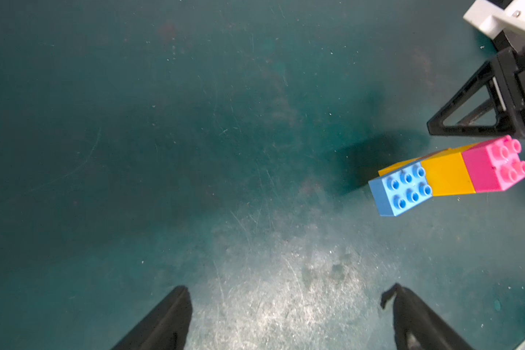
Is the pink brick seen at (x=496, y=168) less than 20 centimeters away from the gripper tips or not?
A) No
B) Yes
B)
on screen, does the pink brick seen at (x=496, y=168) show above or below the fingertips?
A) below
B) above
B)
